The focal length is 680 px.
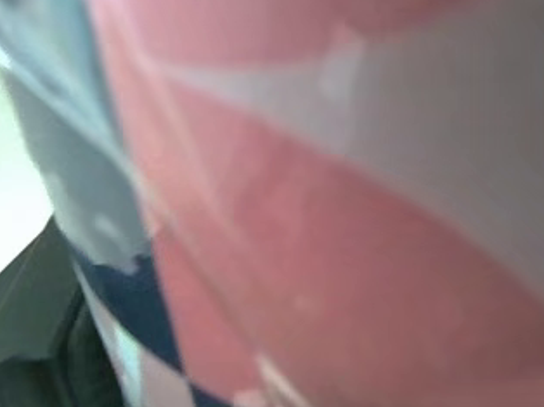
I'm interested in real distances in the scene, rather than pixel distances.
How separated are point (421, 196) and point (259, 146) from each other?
0.012 metres

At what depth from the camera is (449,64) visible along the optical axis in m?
0.041

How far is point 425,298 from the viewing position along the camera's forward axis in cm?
5.2

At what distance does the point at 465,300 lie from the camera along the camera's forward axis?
0.051m

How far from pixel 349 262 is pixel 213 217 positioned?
1.1 centimetres

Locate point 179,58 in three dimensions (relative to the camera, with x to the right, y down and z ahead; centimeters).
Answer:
(-0.6, -1.0, 4.5)

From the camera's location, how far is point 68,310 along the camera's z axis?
6.7 centimetres

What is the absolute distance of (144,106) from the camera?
0.049m

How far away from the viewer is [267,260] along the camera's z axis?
53 mm

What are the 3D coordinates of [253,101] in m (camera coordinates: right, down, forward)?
(-0.001, -0.007, 0.045)

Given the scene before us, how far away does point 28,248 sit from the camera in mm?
76

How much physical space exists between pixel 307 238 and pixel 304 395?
1.7cm

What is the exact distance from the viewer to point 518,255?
4.9 cm

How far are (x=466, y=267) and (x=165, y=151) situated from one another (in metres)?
0.024

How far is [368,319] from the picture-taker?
0.176 feet

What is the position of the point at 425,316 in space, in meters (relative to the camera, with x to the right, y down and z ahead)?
(0.012, 0.009, 0.053)

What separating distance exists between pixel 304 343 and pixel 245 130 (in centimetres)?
2.0
